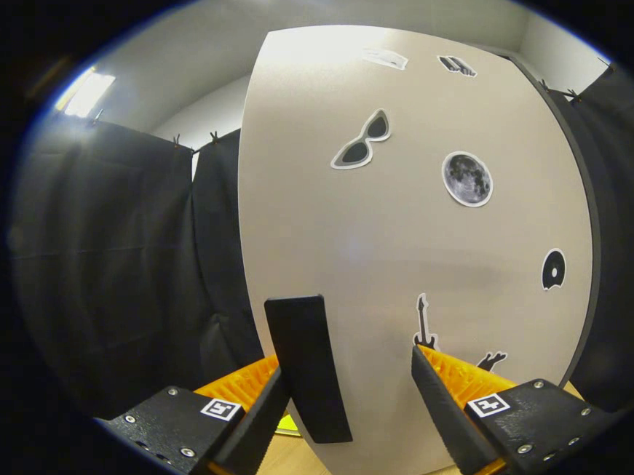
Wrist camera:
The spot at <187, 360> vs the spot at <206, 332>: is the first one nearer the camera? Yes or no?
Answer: yes
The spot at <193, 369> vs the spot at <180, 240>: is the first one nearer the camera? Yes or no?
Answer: yes
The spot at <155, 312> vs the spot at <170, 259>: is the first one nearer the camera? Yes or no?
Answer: yes
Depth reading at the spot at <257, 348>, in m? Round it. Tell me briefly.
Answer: The camera is separated from the spot at <257, 348> by 0.88 metres.
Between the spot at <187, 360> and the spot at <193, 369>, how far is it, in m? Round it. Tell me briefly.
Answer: The distance from the spot at <193, 369> to the spot at <187, 360> is 0.05 metres.
